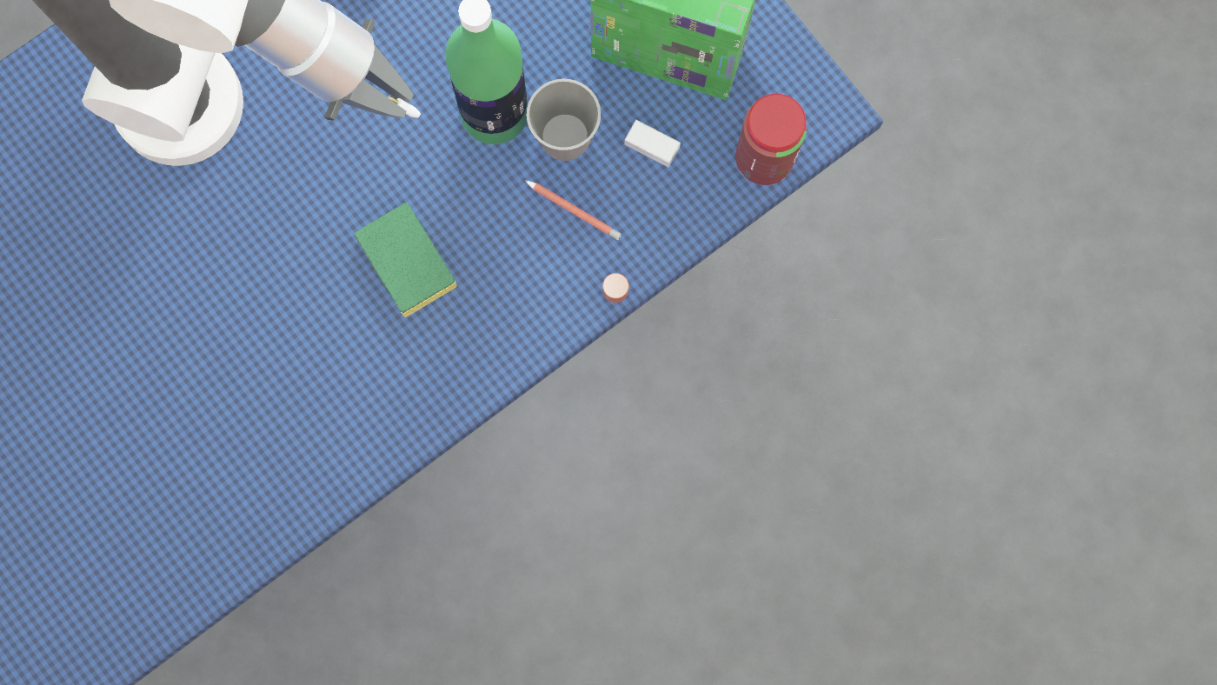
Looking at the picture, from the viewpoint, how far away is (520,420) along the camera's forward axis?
263.5cm

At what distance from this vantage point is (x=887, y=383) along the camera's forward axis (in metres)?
2.649

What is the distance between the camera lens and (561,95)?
5.925ft

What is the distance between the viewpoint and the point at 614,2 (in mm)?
1685

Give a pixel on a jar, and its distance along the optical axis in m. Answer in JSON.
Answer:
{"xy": [770, 139], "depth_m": 1.712}

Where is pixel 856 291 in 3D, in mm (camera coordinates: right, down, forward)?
(400, -82, 2676)

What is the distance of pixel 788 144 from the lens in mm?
1711

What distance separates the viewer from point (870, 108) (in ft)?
6.094

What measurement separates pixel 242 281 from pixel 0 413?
294mm

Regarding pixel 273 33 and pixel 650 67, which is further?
pixel 650 67

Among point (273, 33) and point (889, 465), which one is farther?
point (889, 465)

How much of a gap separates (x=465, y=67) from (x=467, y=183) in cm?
21.9

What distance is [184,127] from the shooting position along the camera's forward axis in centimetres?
172.4

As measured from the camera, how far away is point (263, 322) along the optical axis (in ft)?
5.938

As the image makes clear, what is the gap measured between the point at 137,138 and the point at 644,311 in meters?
1.045

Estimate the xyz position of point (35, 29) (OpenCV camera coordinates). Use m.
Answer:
(-0.949, -0.519, 2.747)

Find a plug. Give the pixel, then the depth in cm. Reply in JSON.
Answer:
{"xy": [406, 107], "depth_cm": 158.5}

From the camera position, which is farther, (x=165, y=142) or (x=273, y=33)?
(x=165, y=142)

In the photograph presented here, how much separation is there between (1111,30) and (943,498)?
2.739 feet
